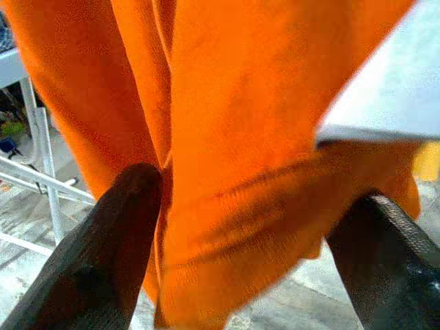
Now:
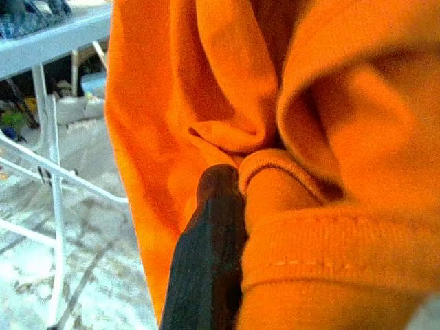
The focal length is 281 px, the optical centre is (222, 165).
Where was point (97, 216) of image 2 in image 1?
hidden
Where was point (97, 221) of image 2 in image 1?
hidden
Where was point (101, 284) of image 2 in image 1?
hidden
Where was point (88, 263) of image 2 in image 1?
hidden
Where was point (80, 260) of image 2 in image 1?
hidden
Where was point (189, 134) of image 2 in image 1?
moved
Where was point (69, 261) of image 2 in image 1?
hidden
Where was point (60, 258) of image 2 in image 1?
hidden
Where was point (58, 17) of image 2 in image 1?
hidden
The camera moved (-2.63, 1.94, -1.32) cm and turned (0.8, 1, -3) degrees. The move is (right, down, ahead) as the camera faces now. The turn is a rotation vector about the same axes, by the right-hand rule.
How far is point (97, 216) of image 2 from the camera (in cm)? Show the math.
Match in image 1: hidden, so can't triangulate
Estimated depth ≈ 114.1 cm
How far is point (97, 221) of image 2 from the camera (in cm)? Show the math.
Match in image 1: hidden, so can't triangulate
Estimated depth ≈ 112.1 cm
